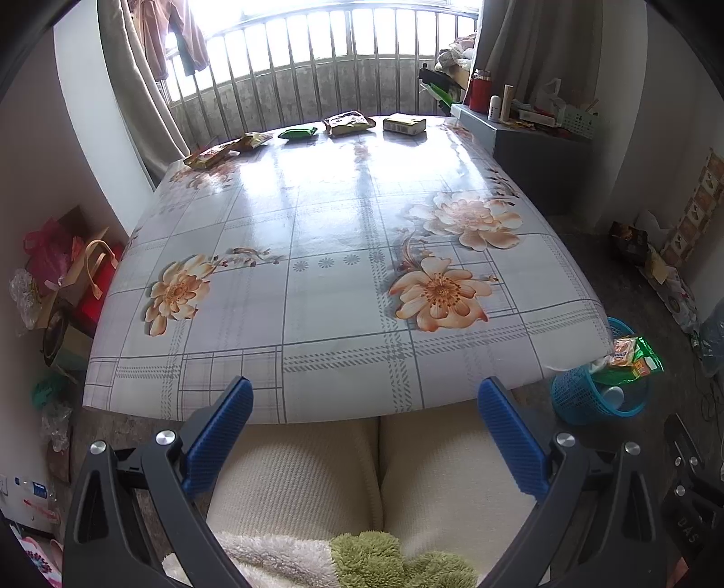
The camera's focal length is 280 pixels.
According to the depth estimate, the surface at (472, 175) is 34.7 cm from the camera.
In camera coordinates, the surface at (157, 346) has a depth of 21.4 cm.
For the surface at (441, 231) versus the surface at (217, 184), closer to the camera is the surface at (441, 231).
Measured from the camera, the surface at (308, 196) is 33.6 cm away.
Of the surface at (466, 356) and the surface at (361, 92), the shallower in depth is the surface at (466, 356).
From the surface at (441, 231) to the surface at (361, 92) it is 197.9 cm.
